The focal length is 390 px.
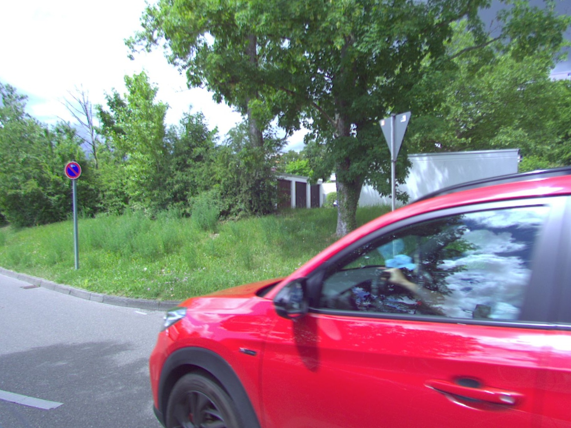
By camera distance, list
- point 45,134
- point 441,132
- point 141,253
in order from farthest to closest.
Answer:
point 45,134, point 141,253, point 441,132

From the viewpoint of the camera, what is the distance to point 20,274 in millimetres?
11332

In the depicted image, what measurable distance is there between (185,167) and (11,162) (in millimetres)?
11458

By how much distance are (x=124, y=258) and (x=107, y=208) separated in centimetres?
1304

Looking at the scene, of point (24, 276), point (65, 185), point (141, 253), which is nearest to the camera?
point (141, 253)

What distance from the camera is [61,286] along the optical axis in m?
8.92

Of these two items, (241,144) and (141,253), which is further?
(241,144)

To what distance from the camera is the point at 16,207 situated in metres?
23.0

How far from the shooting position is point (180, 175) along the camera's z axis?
15.7m

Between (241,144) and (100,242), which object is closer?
(100,242)

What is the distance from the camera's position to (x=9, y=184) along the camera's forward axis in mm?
22253

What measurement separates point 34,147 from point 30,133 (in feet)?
10.0

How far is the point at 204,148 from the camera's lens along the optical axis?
57.4 ft

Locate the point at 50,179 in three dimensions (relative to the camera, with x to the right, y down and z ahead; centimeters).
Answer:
(-1315, -186, 2162)

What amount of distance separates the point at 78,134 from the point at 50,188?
166 inches

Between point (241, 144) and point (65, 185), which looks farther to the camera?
point (65, 185)

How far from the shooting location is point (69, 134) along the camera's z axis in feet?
78.3

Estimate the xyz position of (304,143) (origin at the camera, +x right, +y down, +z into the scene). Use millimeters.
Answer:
(615, -2276, 12948)

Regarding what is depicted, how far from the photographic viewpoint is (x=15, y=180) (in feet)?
70.8

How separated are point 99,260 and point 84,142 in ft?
56.0

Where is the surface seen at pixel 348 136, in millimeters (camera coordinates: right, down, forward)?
(1583, -1921, 9930)

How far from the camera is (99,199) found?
73.6ft

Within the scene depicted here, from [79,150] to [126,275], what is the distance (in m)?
15.9
